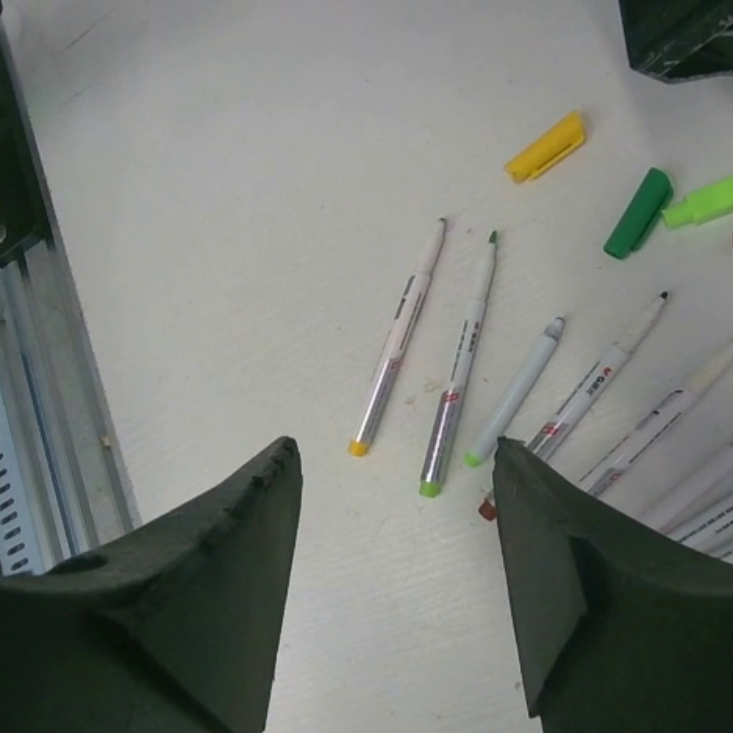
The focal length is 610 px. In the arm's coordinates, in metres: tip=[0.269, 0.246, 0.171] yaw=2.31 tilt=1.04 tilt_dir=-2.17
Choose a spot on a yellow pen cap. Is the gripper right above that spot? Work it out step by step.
Yellow pen cap: pixel (566, 136)
Going straight down, the gripper lands at: (515, 452)
Offset right in the picture ≈ 0.029 m
Offset up in the picture ≈ 0.149 m
Picture right, in the arm's axes = (cos(yaw), sin(yaw)) = (cos(2.31), sin(2.31)) = (-0.674, 0.739)
Picture up, in the arm's axes = (-sin(yaw), cos(yaw)) = (-0.739, -0.674)
Move = offset right × picture right + offset up × picture up = 0.029 × (-0.674, 0.739) + 0.149 × (-0.739, -0.674) = (-0.130, -0.079) m
Goal = tip + move = (0.269, 0.246) + (-0.130, -0.079) = (0.139, 0.167) m
Distance to move = √((-0.130)² + (-0.079)²) = 0.152 m
Lined up (within 0.02 m)? 0.152 ≥ 0.02, so no
